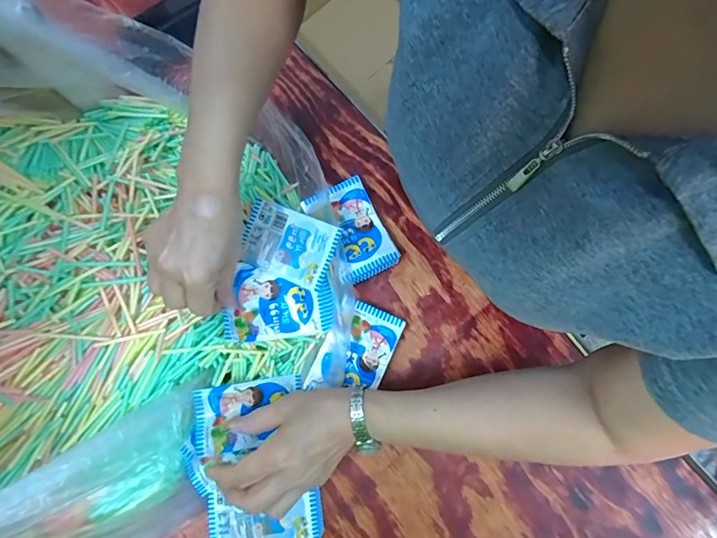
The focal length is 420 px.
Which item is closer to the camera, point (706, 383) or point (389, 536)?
point (706, 383)

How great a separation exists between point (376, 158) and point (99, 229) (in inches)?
12.09

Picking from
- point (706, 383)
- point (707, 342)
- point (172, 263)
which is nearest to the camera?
point (707, 342)

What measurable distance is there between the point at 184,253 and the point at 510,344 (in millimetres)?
343

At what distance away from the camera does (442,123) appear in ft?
0.829

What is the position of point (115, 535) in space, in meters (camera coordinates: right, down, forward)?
(-0.204, 0.225, 0.356)

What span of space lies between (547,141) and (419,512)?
0.386 meters

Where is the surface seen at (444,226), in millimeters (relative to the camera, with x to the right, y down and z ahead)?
(60, -29, 289)

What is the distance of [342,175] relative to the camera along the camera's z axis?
50.2cm

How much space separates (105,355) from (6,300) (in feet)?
0.340

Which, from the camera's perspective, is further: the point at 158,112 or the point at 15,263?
the point at 158,112

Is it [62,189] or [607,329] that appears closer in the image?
[607,329]

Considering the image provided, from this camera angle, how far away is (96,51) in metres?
0.382

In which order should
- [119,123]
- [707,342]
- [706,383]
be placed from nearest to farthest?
[707,342] → [706,383] → [119,123]

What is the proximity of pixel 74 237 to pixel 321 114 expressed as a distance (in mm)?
301

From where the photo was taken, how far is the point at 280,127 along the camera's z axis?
1.447 feet

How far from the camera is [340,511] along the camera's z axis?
1.422ft

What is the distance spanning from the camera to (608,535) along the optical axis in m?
0.424

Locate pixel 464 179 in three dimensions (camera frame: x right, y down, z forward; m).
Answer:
(0.065, -0.054, 0.255)

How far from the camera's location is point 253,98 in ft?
1.145

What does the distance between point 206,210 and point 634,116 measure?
0.296 m

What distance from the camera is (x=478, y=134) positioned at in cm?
23.2

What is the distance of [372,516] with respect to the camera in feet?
1.404
